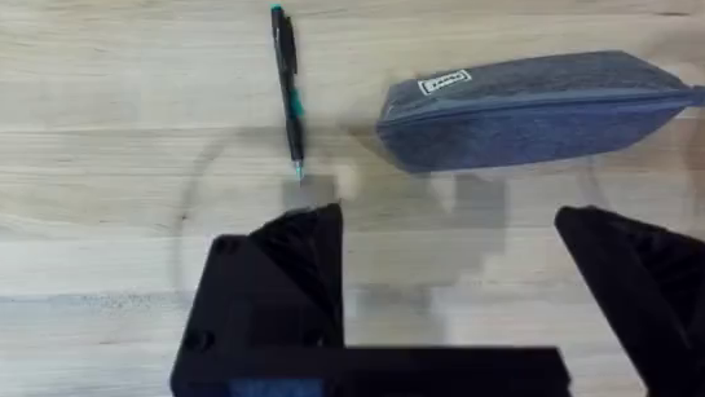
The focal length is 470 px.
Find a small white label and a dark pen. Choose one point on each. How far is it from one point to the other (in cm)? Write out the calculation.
Small white label: pixel (430, 85), depth ≈ 35.0 cm
Dark pen: pixel (283, 27), depth ≈ 38.9 cm
Offset across the image ≈ 12.7 cm
Depth offset = 38.9 - 35.0 = 3.9 cm
Total distance = √(offset across the image² + depth offset²) = √(12.7² + 3.9²) = 13.3 cm
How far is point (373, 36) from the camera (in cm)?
39.9
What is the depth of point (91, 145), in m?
0.396
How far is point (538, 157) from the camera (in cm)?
37.2
